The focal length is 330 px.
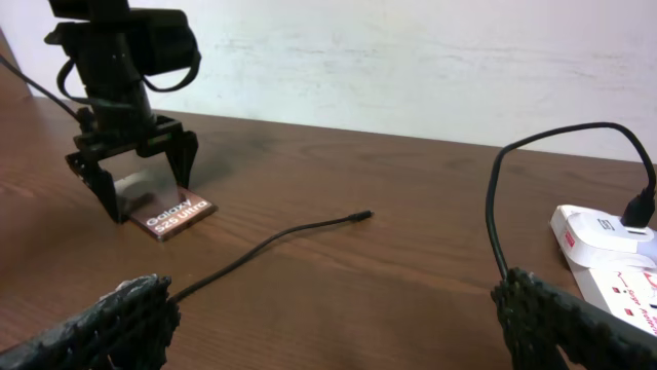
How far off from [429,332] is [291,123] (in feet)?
1.600

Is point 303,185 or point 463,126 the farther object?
point 463,126

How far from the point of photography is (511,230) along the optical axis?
14.45 inches

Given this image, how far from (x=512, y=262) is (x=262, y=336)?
247mm

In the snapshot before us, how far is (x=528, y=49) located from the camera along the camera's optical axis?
1.551ft

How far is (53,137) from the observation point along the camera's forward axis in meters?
0.659

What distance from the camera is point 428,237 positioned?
0.364 metres

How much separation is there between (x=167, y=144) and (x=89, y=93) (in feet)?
0.294

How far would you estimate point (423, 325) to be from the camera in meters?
0.272

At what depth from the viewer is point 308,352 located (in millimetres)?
255

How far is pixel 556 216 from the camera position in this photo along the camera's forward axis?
13.51 inches

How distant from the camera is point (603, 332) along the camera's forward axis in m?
0.061

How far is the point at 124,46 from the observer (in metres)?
0.329

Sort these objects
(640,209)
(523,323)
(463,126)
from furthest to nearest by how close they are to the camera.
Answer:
(463,126) > (640,209) > (523,323)

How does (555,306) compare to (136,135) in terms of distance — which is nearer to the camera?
(555,306)

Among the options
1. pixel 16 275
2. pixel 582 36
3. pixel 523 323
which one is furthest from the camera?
pixel 582 36

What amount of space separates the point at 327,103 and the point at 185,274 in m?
0.395

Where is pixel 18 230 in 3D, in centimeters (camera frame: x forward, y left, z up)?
(40.0, 37.2, -5.8)

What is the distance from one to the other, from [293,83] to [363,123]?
15.0cm

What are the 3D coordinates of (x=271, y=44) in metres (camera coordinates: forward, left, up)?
(0.589, 0.095, 0.245)

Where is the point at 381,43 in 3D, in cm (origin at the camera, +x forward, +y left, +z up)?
(53.1, -9.0, 22.3)

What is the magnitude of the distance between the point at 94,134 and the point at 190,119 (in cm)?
36.6

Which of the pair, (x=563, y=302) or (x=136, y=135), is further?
(x=136, y=135)
